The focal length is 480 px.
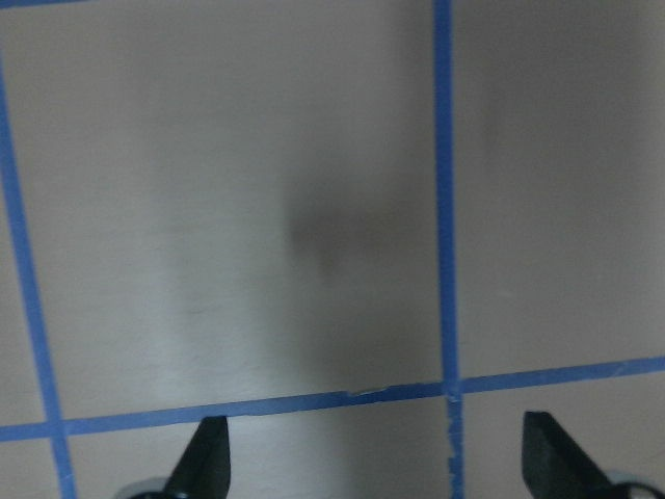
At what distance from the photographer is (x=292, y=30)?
257 millimetres

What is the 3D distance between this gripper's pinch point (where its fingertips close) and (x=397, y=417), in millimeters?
147

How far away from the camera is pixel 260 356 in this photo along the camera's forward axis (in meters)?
0.288

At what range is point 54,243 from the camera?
27.2 cm

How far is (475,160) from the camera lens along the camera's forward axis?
27.2 centimetres

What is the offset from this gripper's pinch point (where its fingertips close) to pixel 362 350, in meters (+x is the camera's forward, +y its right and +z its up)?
(0.129, 0.004, -0.002)

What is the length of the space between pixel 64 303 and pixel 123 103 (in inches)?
4.67

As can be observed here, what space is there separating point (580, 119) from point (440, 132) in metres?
0.080

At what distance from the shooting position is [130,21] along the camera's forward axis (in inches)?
9.98

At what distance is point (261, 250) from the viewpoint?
27.7 centimetres

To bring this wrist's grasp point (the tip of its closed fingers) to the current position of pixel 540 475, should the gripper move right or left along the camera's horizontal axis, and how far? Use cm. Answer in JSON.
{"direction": "right", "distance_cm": 4.4}

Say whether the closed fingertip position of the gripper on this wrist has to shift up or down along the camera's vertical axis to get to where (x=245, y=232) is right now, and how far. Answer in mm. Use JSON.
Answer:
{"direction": "up", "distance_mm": 68}

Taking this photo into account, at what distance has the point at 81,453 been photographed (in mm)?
294

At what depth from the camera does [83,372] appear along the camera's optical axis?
0.936 feet

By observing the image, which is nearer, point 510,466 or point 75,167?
point 75,167

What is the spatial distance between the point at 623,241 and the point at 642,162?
46 millimetres

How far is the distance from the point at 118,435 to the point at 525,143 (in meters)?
0.295

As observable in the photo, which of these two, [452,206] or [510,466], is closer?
[452,206]

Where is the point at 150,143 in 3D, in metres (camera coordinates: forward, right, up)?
(0.265, -0.102, 0.059)

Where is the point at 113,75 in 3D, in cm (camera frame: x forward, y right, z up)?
(25.8, -11.9, 9.4)

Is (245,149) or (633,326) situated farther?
(633,326)

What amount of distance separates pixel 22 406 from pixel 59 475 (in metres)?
0.049

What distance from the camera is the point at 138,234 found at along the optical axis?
10.74 inches

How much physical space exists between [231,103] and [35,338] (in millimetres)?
178

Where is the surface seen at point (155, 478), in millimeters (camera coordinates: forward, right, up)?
(298, -112, -141)
